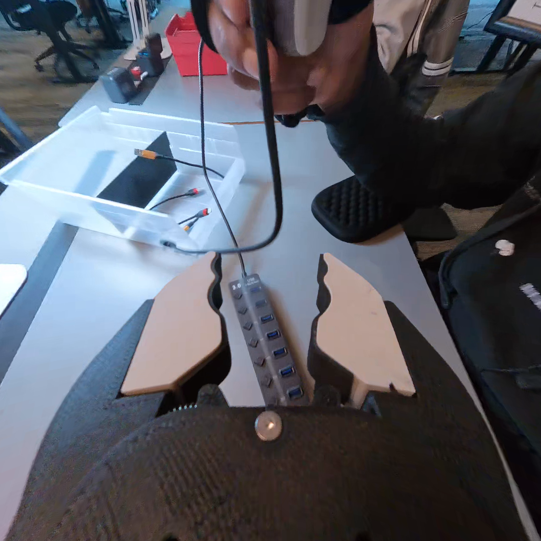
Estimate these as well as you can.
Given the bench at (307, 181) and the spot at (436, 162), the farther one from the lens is the bench at (307, 181).
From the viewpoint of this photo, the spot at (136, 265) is 36 centimetres away.
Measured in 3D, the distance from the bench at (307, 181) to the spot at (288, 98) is 31 centimetres.
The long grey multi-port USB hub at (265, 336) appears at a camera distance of 27 centimetres.
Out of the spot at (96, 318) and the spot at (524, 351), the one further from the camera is the spot at (96, 318).
